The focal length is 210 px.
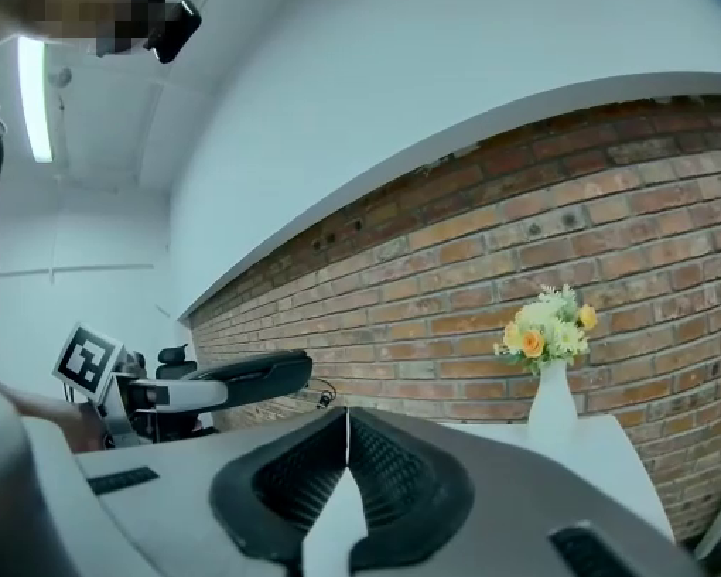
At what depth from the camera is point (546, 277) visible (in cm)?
37.6

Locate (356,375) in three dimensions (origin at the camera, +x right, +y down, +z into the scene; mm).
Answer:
(-11, 286, 670)

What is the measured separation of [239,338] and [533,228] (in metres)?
1.427

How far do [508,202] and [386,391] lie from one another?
0.596 m

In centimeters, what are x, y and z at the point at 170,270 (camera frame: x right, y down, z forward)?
(-214.4, -21.8, 192.7)

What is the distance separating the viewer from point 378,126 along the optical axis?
43.3cm

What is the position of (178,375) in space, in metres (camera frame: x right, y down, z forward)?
(-1.476, 0.700, 1.336)

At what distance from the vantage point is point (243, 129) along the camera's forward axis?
813 mm

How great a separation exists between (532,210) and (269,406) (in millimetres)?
1357

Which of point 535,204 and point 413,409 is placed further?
point 413,409

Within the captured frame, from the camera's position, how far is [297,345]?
2.752 ft

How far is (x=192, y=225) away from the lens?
1280 millimetres

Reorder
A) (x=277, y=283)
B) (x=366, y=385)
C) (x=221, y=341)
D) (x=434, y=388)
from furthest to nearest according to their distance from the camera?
(x=221, y=341)
(x=277, y=283)
(x=366, y=385)
(x=434, y=388)

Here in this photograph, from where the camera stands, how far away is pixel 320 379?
2.530ft

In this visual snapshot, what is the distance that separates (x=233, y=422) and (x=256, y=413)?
581 millimetres

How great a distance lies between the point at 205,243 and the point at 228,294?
0.347 metres

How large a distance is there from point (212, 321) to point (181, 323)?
930 mm

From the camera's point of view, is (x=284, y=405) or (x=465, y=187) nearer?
(x=465, y=187)

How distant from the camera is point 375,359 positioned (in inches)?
24.70

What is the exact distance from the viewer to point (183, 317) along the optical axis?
178.4 cm

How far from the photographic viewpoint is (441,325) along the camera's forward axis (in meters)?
0.513

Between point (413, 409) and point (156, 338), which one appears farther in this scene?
point (156, 338)

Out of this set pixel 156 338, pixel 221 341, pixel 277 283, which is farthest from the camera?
pixel 156 338
